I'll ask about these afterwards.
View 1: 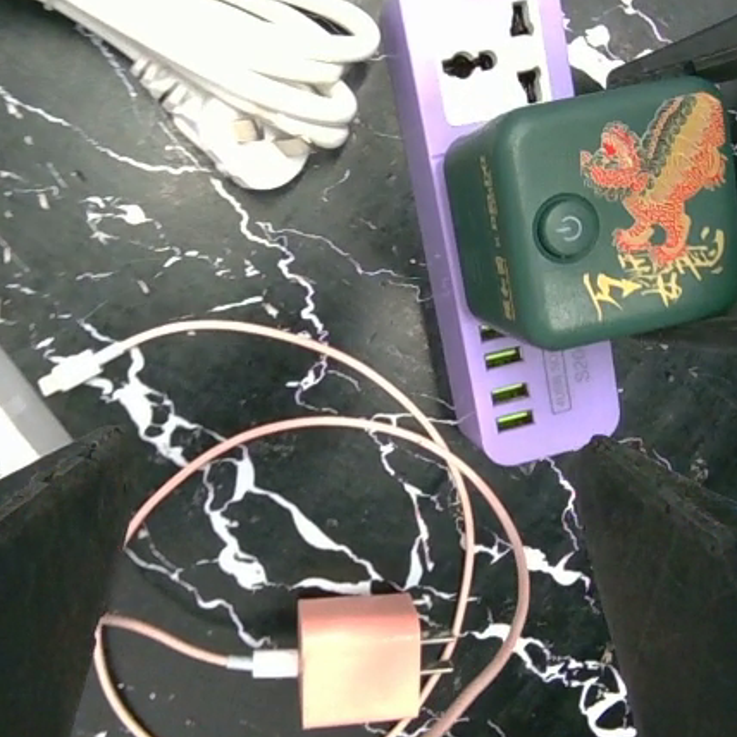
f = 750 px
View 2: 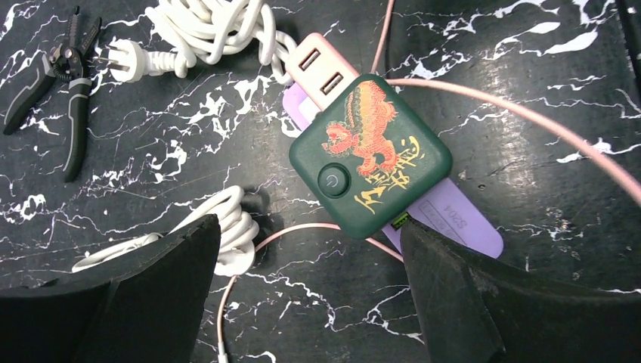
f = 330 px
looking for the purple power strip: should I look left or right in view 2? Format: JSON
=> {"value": "right"}
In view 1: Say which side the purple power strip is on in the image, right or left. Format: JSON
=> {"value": "right"}
